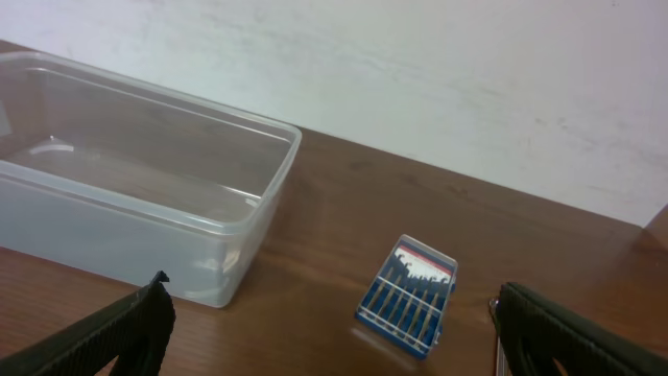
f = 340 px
[request] what depth is the spot at 220,28 at
Give it in cm.
[reply] I'd estimate 53.4 cm.
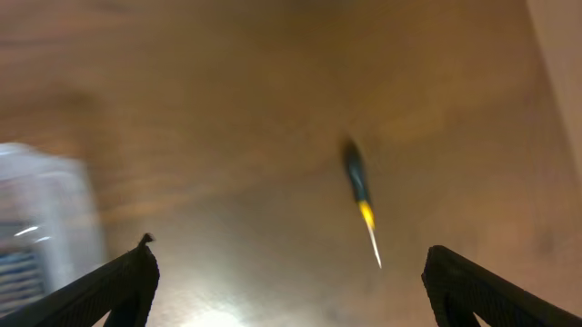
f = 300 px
[request] what depth is the spot at 270,25 at
Give it in cm.
[reply] I'd estimate 37.8 cm.
